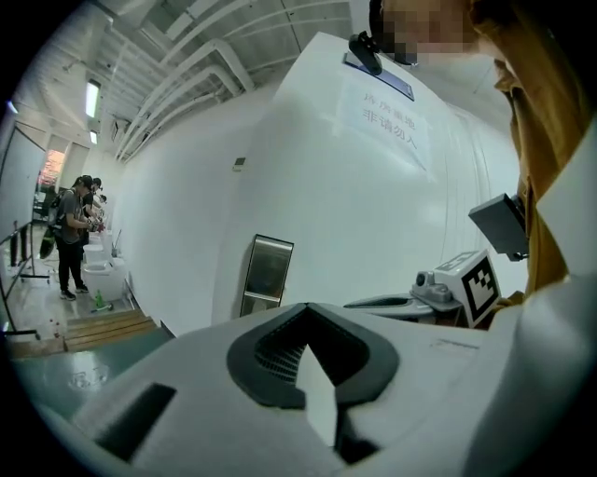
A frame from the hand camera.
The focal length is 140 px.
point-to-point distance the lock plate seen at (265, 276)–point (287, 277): 36 millimetres.
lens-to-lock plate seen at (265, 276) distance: 205 millimetres.
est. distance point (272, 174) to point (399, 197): 253 millimetres.
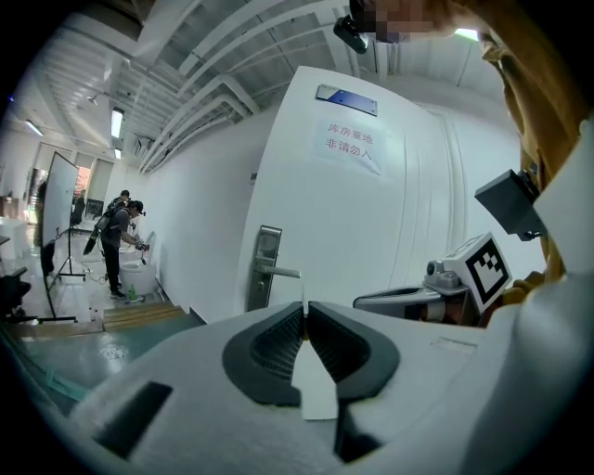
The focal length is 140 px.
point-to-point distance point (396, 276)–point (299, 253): 400 millimetres.
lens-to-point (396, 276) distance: 478 millimetres.
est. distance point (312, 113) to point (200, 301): 1894 millimetres.
